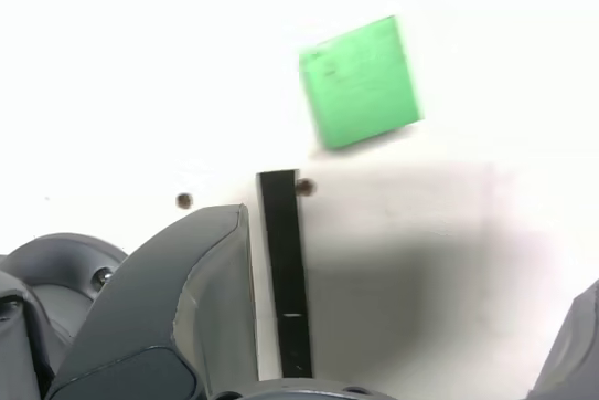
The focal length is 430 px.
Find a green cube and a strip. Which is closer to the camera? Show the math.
Green cube: pixel (360, 82), depth ≈ 16.5 cm
Strip: pixel (285, 274), depth ≈ 23.6 cm
Depths: 16.5 < 23.6
Closer to the camera: green cube
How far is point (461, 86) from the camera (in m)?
0.20
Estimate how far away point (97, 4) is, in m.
0.20
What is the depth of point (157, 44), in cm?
20.5
